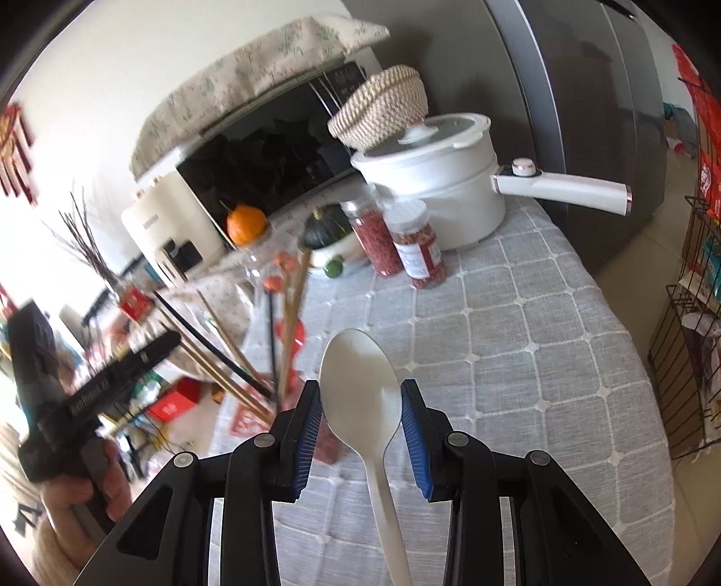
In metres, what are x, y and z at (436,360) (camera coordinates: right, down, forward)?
(0.087, 0.051, 0.316)

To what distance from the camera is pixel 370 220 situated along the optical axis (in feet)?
1.258

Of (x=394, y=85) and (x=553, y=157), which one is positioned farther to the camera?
(x=553, y=157)

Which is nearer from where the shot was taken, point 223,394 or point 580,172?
point 580,172

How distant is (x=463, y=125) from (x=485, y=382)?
364mm

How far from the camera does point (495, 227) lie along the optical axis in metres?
0.394

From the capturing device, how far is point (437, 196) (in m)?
0.341

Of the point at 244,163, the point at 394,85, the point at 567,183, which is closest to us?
the point at 567,183

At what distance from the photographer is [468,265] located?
385mm

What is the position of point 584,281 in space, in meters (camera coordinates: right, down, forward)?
(0.286, -0.046, 0.272)

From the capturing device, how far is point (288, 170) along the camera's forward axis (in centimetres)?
52.6

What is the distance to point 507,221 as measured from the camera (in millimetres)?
409

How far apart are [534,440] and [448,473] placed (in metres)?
0.208

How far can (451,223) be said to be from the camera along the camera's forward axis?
0.371m

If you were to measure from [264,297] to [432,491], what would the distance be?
1.926 feet

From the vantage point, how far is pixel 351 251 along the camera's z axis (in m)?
0.450

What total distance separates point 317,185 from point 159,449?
1.215m

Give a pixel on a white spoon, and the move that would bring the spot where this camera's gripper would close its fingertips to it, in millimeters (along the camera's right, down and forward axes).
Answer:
(361, 392), offset (-2, -1, -4)
